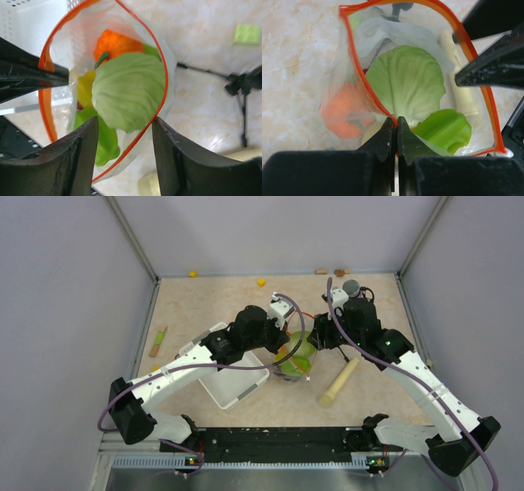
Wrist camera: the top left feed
Edge to edge, the green block near <249, 33> spans 1.8 inches.
Between the small black stand near <257, 80> and the green block near <249, 33>, the one that lies farther from the camera is the green block.
